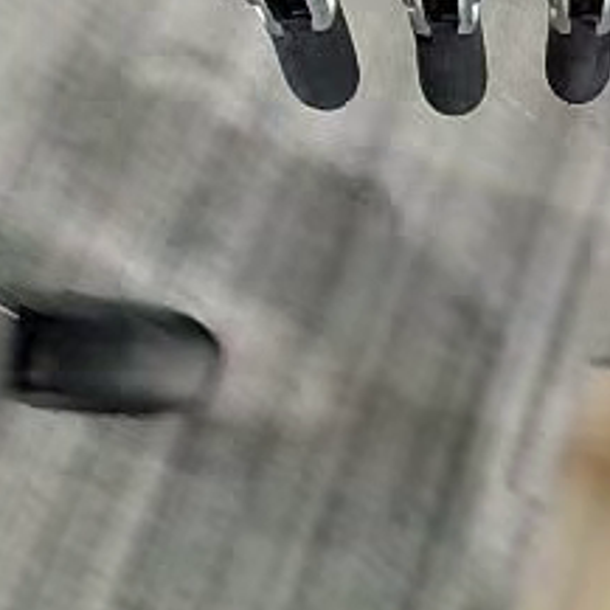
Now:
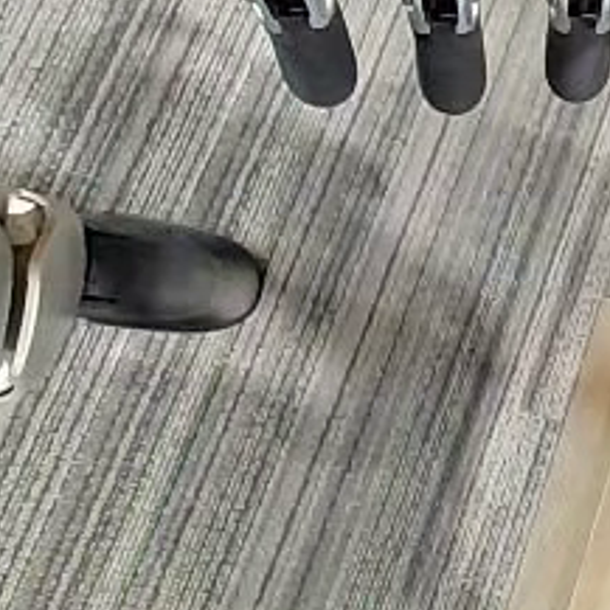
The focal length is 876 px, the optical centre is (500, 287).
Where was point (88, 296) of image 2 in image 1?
[23, 383]
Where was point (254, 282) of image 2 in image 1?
[207, 356]
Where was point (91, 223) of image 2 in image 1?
[29, 304]
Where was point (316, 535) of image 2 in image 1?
out of view
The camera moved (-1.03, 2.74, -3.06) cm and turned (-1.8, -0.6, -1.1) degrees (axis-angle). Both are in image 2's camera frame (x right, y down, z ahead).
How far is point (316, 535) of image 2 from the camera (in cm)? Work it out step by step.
Match in image 1: out of view, so can't triangulate
Depth by eye: about 58.8 cm
